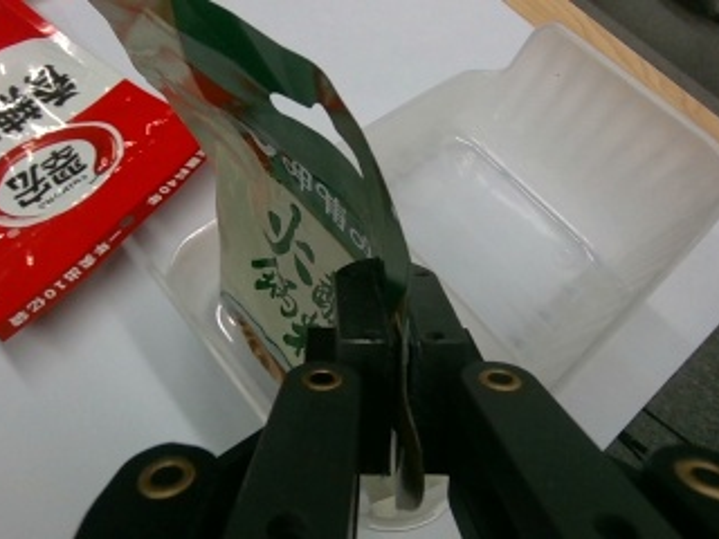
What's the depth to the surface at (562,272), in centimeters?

29.3

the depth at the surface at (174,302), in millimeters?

246

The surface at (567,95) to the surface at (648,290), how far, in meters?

0.128

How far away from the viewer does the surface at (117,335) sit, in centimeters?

23.7

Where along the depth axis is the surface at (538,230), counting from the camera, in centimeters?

30.4

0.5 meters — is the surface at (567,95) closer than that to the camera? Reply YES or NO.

YES

